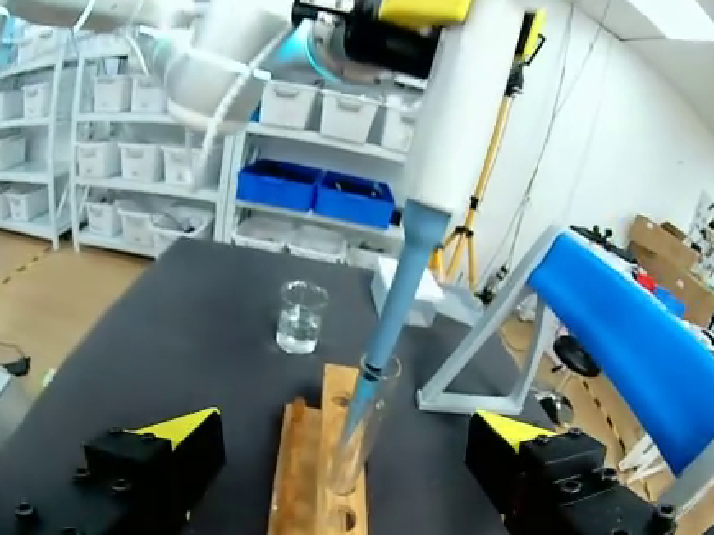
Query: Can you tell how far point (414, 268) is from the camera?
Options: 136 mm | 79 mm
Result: 136 mm
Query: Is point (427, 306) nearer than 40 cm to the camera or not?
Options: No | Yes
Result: No
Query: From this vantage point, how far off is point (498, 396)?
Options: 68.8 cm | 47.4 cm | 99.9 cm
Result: 47.4 cm
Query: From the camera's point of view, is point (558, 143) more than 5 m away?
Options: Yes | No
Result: No
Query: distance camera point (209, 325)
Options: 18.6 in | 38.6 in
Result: 18.6 in
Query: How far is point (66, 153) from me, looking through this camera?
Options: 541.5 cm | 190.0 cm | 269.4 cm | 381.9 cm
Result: 190.0 cm
